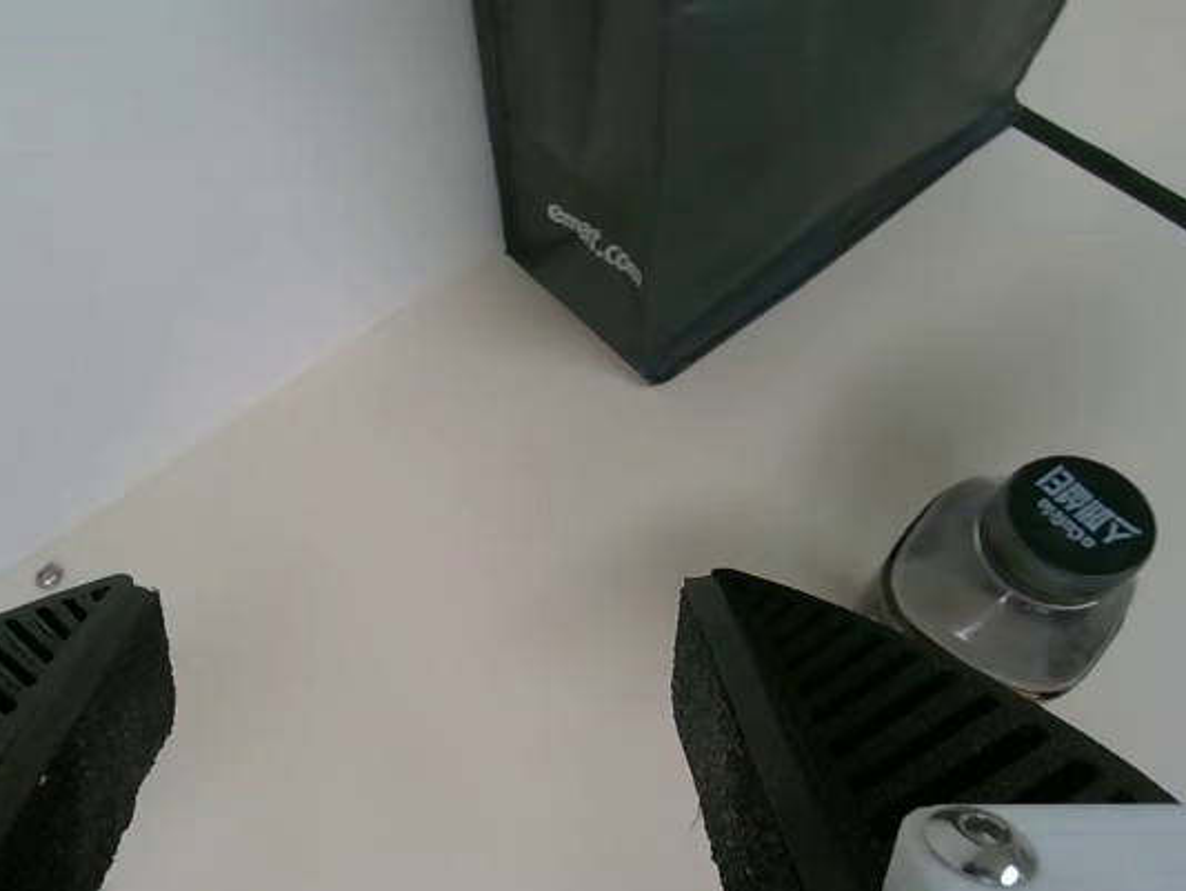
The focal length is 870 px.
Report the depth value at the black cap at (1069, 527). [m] Close to 0.237 m.
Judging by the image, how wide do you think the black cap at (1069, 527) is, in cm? Just about 4.2 cm.
